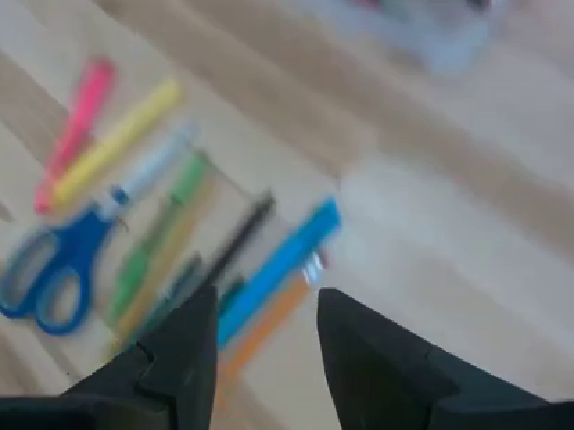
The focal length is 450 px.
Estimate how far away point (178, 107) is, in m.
0.353
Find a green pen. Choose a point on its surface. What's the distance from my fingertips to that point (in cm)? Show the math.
Where the fingertips would meet: pixel (269, 305), depth ≈ 10.9 cm
Green pen: pixel (136, 264), depth ≈ 31.4 cm
Ahead = object depth - fingertip depth = 31.4 - 10.9 = 20.5 cm
Right of the fingertips ≈ -7.2 cm
Down from the fingertips ≈ 0.6 cm
Straight-line distance = √(ahead² + right² + down²) = √(20.5² + (-7.2)² + 0.6²) = 21.7 cm
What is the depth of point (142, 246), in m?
0.322
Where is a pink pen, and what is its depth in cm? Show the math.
Pixel: (100, 71)
Edges: (45, 211), (105, 60)
Span in the image = √((105 - 45)² + (211 - 60)²) = 162 px
Real span ≈ 13.8 cm
Distance = focal length · real span / span in the image = 450 · 13.8 / 162 = 38.3 cm
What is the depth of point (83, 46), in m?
0.394
